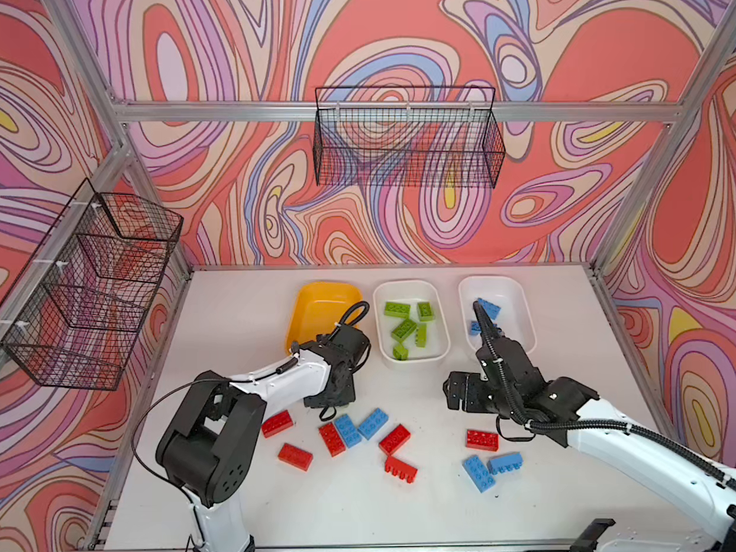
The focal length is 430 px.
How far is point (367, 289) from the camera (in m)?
1.11
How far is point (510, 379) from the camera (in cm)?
61.4
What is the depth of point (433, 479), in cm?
85.8
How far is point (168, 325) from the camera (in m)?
1.17
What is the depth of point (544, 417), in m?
0.57
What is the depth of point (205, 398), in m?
0.50
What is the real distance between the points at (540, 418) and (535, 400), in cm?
2.8
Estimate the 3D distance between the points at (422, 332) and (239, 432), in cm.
66.6
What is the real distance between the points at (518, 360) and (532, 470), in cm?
37.0
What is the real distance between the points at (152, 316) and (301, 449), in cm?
54.0
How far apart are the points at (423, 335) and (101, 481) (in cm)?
76.5
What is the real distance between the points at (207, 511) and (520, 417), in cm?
41.6
